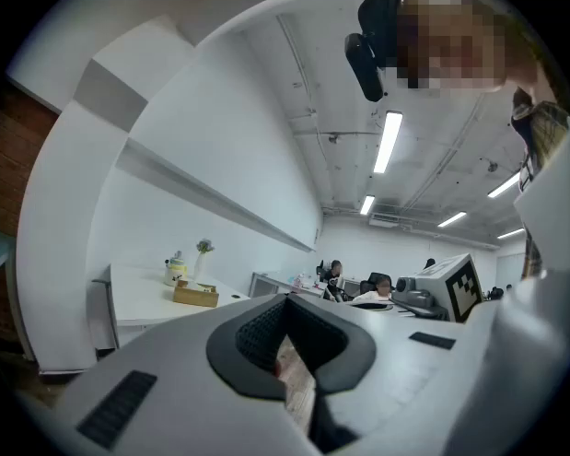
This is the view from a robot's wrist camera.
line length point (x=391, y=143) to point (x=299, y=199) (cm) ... 178
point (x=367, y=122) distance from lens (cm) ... 153
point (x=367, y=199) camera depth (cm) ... 290
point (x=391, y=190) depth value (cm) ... 304
